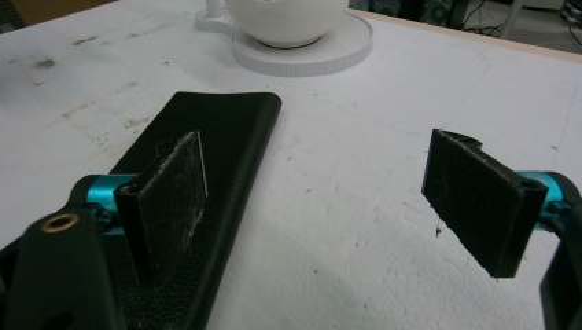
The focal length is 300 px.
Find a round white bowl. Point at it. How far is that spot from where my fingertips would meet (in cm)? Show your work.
Where the fingertips would meet: at (314, 182), depth ≈ 11.2 cm
Round white bowl: at (287, 24), depth ≈ 28.3 cm
Ahead = object depth - fingertip depth = 28.3 - 11.2 = 17.1 cm
Right of the fingertips ≈ -1.2 cm
Down from the fingertips ≈ -14.0 cm
Total distance = √(ahead² + right² + down²) = √(17.1² + (-1.2)² + (-14.0)²) = 22.1 cm
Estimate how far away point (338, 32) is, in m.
0.34
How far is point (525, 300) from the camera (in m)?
0.14
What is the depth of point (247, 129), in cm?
21.4
